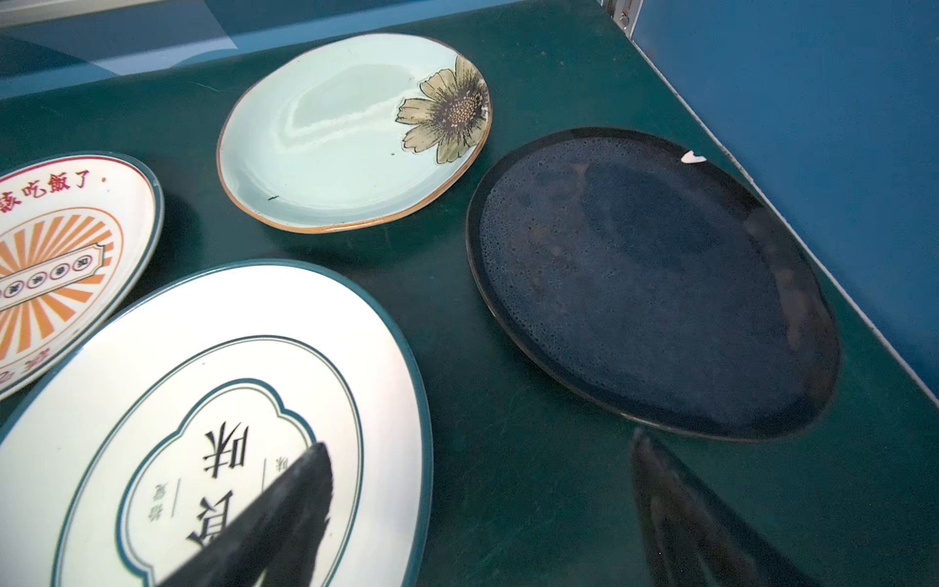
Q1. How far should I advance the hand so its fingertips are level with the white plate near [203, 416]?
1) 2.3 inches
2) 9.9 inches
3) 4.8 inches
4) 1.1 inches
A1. 1)

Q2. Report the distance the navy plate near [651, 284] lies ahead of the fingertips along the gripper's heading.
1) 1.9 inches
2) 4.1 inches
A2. 2)

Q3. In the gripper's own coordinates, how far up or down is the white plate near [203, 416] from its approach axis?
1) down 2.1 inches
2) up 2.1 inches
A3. 1)

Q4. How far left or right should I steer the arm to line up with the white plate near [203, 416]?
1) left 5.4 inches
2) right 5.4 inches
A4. 1)

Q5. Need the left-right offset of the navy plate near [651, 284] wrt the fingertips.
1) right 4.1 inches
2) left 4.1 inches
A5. 1)

